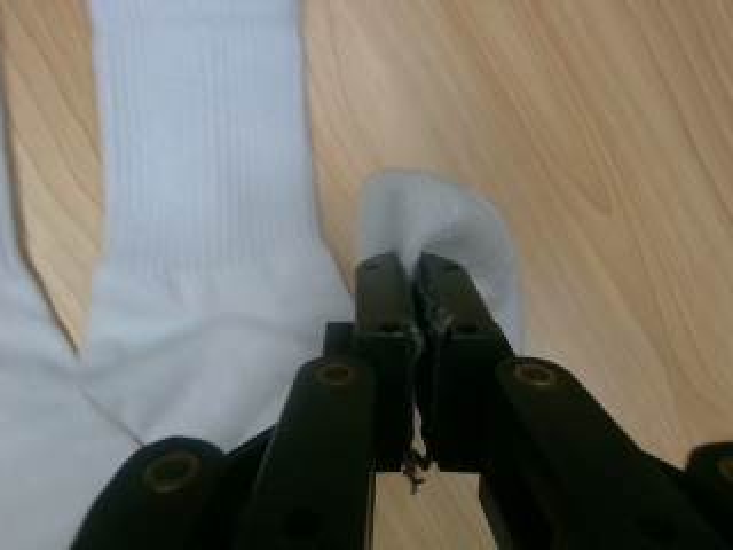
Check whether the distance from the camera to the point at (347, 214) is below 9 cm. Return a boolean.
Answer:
false
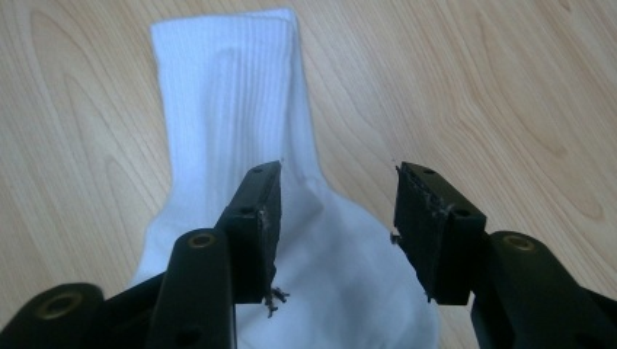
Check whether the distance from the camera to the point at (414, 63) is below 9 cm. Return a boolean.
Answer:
false
